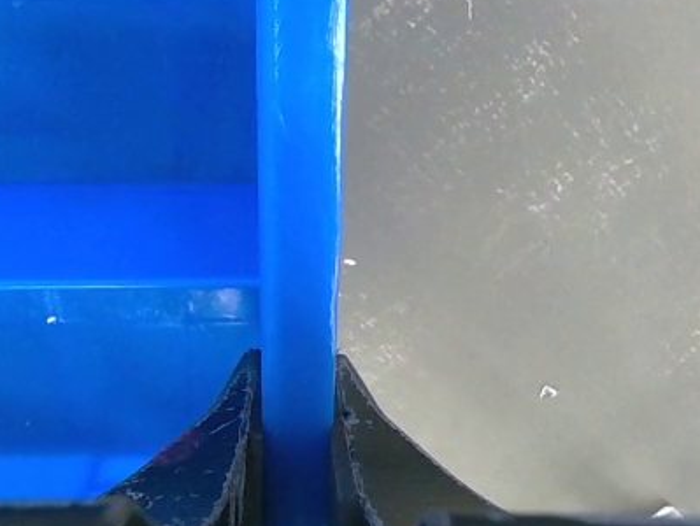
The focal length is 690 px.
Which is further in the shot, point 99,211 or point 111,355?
point 111,355

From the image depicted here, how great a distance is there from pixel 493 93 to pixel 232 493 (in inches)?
4.98

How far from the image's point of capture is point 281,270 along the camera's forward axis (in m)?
0.10

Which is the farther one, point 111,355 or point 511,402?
point 511,402

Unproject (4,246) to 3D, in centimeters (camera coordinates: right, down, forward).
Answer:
(-7.6, -0.4, 14.8)

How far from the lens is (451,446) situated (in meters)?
0.21

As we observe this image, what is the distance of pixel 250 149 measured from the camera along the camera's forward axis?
170mm

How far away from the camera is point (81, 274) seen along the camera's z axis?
0.14m

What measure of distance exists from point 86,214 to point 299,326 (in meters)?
0.09

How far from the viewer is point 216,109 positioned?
0.547ft

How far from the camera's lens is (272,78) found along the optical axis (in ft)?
0.28

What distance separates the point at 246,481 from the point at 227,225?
0.282 ft

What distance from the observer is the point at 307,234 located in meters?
0.09

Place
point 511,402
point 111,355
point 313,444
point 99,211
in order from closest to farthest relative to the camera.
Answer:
point 313,444 → point 99,211 → point 111,355 → point 511,402

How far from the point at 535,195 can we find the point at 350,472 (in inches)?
4.65

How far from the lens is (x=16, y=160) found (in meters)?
0.17

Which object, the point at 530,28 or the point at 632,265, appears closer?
the point at 530,28

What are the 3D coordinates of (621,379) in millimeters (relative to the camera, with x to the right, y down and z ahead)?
(81, 35, 208)

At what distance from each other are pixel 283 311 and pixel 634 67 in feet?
0.40

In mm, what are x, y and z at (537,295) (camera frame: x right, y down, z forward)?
(52, 9, 194)

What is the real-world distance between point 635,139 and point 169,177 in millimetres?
120

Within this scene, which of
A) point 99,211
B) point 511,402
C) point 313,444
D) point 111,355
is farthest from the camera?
point 511,402

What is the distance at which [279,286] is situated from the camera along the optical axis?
0.10 metres
